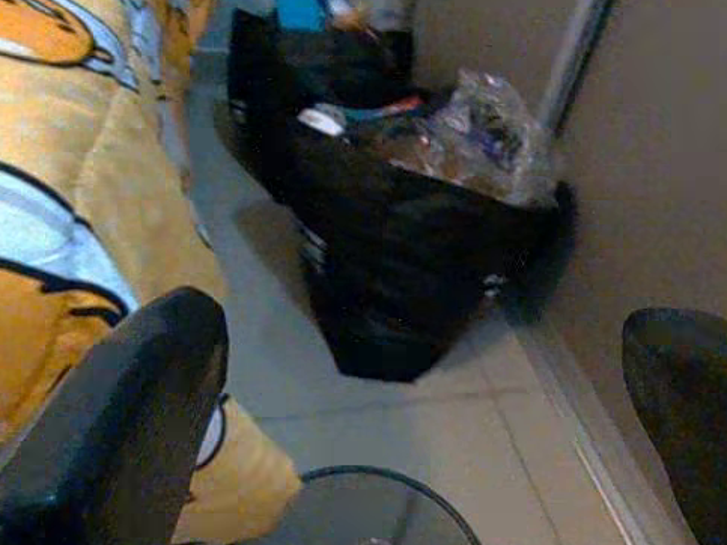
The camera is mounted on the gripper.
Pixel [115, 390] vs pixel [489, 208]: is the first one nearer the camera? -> yes
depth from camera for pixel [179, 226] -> 47.1 cm
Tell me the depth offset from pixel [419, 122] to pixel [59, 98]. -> -57.2 cm
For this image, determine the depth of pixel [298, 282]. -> 106.9 cm
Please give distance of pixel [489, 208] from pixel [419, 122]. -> 19.6 cm
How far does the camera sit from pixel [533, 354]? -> 102.5 cm
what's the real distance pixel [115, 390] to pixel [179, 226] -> 42.0 cm
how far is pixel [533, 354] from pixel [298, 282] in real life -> 42.0 cm
